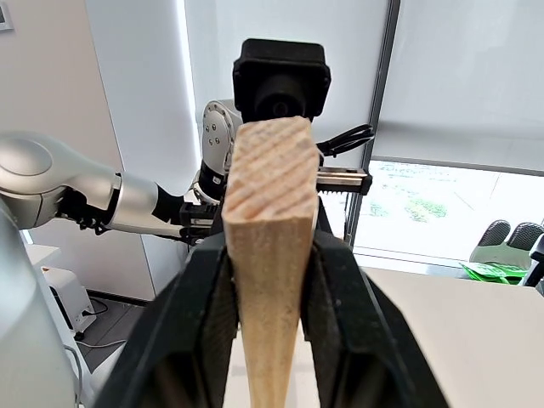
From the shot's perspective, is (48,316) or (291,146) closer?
(291,146)

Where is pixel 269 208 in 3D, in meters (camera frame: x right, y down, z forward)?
(0.000, -0.003, 0.068)

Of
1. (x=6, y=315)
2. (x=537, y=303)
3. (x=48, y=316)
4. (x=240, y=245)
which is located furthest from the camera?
(x=537, y=303)

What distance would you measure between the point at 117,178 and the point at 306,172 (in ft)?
0.987

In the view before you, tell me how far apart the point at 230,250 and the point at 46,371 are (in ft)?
0.992

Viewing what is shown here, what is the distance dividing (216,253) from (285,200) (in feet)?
0.080

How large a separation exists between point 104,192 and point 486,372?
574 millimetres

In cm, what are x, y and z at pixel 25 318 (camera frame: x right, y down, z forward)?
(-21.5, 8.6, 22.2)

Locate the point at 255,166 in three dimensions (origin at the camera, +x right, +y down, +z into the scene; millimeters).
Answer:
(-5, -16, 78)

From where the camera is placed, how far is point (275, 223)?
67 millimetres

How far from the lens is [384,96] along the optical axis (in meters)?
1.250

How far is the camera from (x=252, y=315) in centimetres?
8.4

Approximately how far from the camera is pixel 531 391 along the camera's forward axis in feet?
1.141

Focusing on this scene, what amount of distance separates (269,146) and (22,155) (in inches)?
11.01

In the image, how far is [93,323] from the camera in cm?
119.7

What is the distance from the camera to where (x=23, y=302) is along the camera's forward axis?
0.728 feet

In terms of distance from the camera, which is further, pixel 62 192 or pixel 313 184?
pixel 62 192

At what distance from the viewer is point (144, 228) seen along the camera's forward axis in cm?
32.5

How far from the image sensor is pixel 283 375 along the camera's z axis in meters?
0.107

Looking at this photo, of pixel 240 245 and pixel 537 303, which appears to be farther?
pixel 537 303

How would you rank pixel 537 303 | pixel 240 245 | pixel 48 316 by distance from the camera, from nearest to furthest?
pixel 240 245 → pixel 48 316 → pixel 537 303

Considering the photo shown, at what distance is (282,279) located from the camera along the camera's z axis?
76 mm
